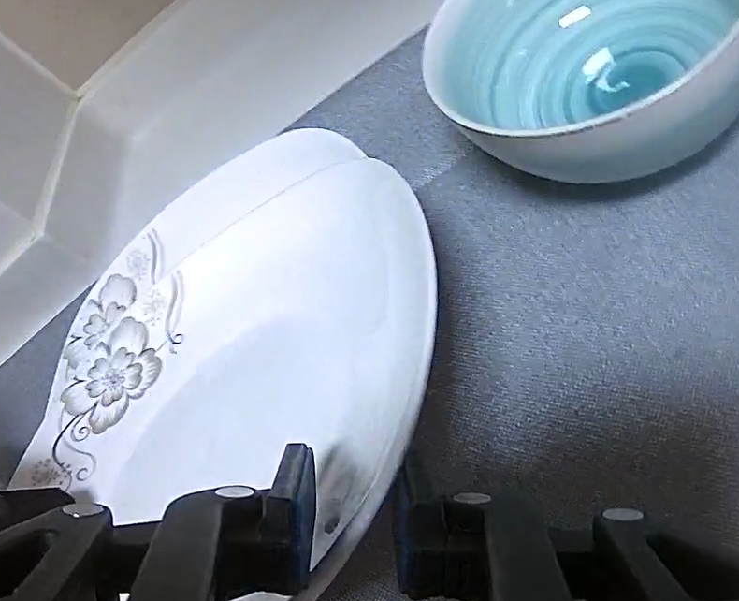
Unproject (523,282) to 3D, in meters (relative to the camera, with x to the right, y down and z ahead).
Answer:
(0.048, -0.006, 0.216)

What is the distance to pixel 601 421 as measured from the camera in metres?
0.178

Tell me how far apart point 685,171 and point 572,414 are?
0.274ft

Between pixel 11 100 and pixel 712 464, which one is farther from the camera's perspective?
pixel 11 100

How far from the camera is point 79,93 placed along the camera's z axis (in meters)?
0.482

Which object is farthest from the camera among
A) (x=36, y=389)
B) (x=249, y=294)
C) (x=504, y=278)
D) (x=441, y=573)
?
(x=36, y=389)

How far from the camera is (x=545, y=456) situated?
18.4 cm

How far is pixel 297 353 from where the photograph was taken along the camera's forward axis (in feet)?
0.724

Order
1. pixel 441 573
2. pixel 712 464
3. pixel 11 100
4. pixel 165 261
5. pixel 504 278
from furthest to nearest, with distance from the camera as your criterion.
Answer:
1. pixel 11 100
2. pixel 165 261
3. pixel 504 278
4. pixel 712 464
5. pixel 441 573

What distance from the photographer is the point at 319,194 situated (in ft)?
0.779

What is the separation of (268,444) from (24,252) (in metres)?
0.277

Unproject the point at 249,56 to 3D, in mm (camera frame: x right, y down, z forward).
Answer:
(-82, -165, 447)

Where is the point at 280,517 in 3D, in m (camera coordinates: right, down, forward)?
(-0.014, 0.033, 0.101)

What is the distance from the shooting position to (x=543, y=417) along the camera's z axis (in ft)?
0.623

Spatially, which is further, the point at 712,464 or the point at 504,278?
the point at 504,278

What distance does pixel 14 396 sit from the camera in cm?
38.9

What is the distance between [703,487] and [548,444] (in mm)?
47

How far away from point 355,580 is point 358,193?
0.121m

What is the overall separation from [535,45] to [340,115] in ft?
0.375

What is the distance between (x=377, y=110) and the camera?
31.1cm

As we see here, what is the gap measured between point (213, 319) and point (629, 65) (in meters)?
0.180

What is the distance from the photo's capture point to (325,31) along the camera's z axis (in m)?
0.393
